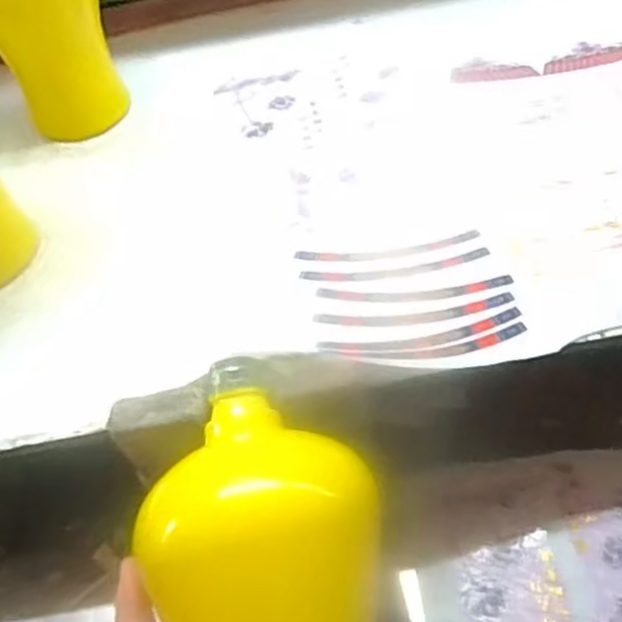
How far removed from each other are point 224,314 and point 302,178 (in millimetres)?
120

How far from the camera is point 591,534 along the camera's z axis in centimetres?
44.0

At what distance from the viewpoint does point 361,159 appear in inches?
19.45

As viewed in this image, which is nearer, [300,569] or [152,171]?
[300,569]

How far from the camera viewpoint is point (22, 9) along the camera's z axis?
1.568 feet

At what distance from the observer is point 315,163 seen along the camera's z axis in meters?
0.497

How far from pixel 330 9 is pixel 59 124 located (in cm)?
24.1

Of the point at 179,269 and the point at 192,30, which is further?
the point at 192,30

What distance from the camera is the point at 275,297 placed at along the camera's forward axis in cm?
42.5

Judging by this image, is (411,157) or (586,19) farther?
(586,19)

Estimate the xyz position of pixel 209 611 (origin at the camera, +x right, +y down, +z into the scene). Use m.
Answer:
(-0.039, 0.118, 0.299)

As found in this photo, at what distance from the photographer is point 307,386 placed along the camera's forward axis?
14.04 inches

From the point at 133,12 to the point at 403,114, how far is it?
0.860 feet

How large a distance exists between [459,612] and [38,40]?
1.463 feet

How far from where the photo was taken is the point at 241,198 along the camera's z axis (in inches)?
18.97

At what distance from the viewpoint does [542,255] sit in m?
0.408

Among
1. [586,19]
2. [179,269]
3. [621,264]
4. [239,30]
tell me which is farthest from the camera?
[239,30]

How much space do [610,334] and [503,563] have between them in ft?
0.518

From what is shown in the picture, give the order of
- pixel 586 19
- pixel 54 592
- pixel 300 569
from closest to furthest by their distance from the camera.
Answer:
pixel 300 569, pixel 54 592, pixel 586 19

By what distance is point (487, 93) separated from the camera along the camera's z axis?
1.690 feet

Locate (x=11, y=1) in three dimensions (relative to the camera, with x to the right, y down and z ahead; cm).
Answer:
(-18.6, -19.4, 47.1)

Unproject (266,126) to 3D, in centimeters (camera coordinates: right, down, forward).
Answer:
(-3.1, -13.3, 52.9)

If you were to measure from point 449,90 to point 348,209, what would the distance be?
13.5 centimetres
